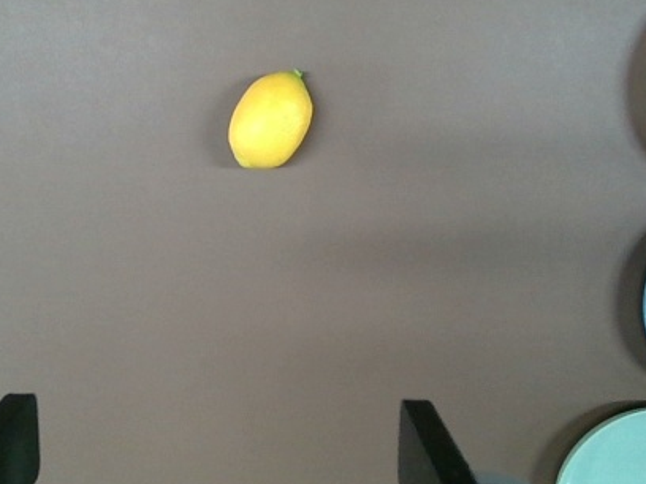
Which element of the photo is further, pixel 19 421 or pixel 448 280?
pixel 448 280

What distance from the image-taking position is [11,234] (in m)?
0.544

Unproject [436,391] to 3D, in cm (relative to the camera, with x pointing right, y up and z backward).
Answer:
(10.9, -14.5, -62.7)

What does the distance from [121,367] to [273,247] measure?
7.43 inches

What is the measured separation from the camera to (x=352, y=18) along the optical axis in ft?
1.758

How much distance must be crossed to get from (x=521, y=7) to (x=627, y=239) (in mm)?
242

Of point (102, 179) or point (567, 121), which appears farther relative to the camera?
point (567, 121)

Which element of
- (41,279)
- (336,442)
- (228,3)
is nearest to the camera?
(228,3)

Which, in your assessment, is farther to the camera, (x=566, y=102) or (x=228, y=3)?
(x=566, y=102)

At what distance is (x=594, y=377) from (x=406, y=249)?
0.232 meters

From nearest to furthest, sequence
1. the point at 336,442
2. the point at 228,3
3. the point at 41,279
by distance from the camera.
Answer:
1. the point at 228,3
2. the point at 41,279
3. the point at 336,442

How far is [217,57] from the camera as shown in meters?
0.530

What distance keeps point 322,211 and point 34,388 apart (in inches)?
12.92

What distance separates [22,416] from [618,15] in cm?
59.2

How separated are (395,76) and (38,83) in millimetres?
320

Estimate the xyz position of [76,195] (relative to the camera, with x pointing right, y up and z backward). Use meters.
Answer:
(-0.226, 0.043, -0.543)

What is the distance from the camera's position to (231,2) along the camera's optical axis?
520 mm

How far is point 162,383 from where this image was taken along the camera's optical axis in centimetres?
59.3

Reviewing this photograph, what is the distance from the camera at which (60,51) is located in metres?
0.512

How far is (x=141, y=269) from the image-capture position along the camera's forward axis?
566 millimetres

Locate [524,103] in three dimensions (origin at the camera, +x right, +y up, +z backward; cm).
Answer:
(18.2, 12.7, -57.1)

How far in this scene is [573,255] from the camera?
2.003ft

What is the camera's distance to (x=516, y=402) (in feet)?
2.097
